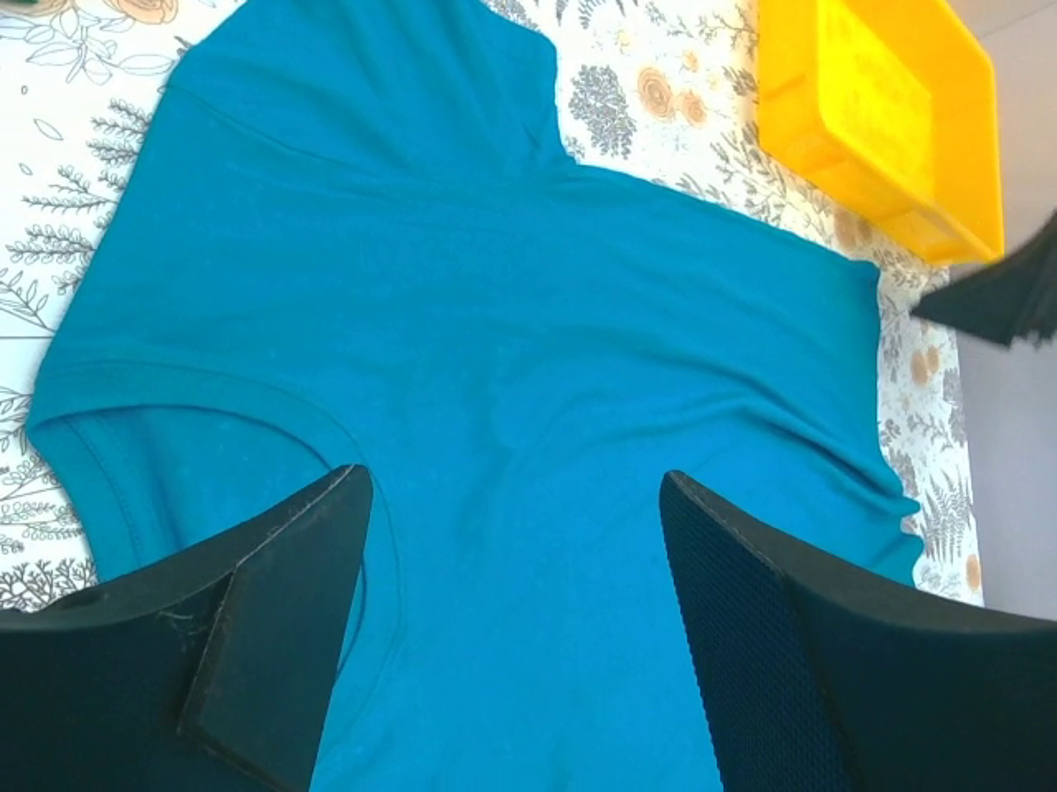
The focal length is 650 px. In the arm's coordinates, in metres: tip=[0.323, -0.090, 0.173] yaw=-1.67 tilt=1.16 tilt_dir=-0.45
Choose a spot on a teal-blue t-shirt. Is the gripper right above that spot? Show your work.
Teal-blue t-shirt: at (360, 263)
Going straight down, the gripper lands at: (285, 492)
Error right in the picture ≈ 0.028 m
Error up in the picture ≈ 0.106 m
Picture right, in the arm's axes = (cos(yaw), sin(yaw)) = (cos(-1.67), sin(-1.67)) = (-0.099, -0.995)
Picture up, in the arm's axes = (-sin(yaw), cos(yaw)) = (0.995, -0.099)
Move = error right · picture right + error up · picture up = 0.028 · (-0.099, -0.995) + 0.106 · (0.995, -0.099) = (0.103, -0.038) m
New position = tip + move = (0.323, -0.090) + (0.103, -0.038) = (0.426, -0.128) m
Length of the move = √(0.103² + (-0.038)²) = 0.110 m
Lined up (within 0.02 m)? 0.110 ≥ 0.02, so no
